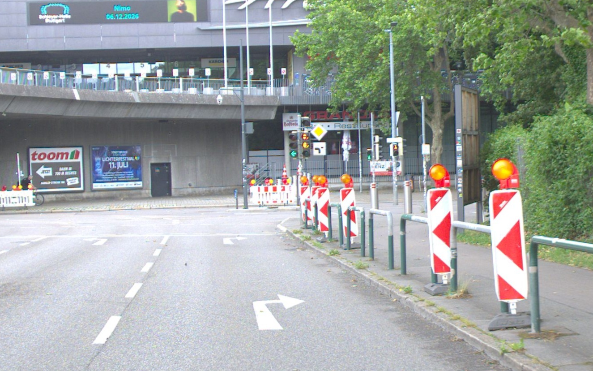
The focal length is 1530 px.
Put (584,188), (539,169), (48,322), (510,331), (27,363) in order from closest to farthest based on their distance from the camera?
(27,363), (510,331), (48,322), (584,188), (539,169)

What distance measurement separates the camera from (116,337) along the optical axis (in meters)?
15.1

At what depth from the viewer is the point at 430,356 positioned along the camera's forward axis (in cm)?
1327

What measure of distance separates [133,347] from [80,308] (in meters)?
4.77

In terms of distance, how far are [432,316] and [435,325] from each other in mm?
1093

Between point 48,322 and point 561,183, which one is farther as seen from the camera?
point 561,183

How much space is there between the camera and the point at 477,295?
1791 centimetres

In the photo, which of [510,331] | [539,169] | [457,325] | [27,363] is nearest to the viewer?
[27,363]

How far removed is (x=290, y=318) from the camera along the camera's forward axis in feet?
56.3

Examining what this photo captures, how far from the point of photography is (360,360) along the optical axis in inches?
517

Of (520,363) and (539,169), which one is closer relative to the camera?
(520,363)

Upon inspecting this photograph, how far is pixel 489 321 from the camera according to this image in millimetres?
15107

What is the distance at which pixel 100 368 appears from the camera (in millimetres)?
12581

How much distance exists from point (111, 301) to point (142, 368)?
23.5ft

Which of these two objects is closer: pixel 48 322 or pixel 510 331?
pixel 510 331

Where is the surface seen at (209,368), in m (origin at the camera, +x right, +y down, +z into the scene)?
(-0.72, 1.49, 12.59)

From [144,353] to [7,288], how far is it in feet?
29.7

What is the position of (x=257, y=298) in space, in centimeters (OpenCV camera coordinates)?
(-52, 148, 2018)

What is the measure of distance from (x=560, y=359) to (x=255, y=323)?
5.42m

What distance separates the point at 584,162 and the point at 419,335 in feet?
41.2

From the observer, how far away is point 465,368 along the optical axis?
12455 millimetres

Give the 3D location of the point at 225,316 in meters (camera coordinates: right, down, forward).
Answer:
(-0.81, 1.48, 17.47)

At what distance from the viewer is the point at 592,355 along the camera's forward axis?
12.0 metres
